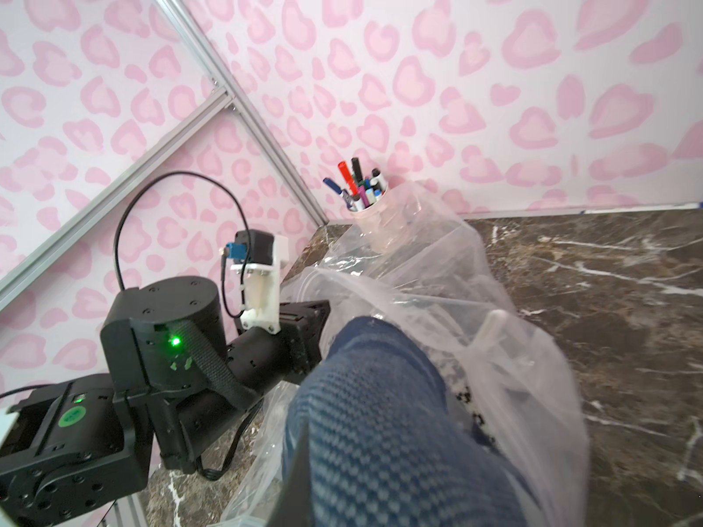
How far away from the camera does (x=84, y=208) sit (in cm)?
47.5

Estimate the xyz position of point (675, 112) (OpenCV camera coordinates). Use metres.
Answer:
(0.370, -0.163, 0.376)

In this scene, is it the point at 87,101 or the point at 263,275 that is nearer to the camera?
the point at 263,275

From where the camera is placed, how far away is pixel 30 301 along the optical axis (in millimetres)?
459

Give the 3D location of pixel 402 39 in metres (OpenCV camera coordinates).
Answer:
(0.074, -0.310, 0.448)

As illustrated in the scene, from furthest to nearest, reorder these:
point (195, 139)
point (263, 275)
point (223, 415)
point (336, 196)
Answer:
point (336, 196)
point (195, 139)
point (263, 275)
point (223, 415)

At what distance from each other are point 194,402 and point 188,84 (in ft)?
2.174

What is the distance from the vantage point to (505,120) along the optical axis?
0.465 meters

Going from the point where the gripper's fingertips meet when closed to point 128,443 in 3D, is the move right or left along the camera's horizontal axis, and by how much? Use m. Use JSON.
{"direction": "left", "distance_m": 0.137}

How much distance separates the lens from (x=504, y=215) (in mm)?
552

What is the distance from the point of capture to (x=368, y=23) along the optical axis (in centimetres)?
45.2

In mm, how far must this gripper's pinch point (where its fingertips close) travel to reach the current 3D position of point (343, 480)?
27

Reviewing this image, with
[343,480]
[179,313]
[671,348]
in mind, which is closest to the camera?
[343,480]

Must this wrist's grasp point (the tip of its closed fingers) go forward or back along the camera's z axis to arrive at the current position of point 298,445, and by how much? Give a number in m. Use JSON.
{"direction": "back", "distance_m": 0.017}

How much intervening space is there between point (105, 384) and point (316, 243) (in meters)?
0.626

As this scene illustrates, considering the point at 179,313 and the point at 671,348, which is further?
the point at 671,348

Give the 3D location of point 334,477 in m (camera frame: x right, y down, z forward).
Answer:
(-0.004, 0.048, 0.070)

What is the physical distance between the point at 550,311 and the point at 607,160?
21.5 centimetres

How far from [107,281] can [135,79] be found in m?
0.375

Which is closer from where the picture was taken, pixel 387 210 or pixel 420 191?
pixel 387 210

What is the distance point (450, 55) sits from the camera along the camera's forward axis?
437mm

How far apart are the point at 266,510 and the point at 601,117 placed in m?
0.672

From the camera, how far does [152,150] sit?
0.546 metres

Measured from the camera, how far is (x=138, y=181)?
20.97 inches

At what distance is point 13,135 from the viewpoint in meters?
0.431

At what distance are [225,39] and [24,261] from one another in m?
0.528

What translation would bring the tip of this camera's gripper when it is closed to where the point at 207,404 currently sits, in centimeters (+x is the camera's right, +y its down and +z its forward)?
(-9.6, 4.3, 10.8)
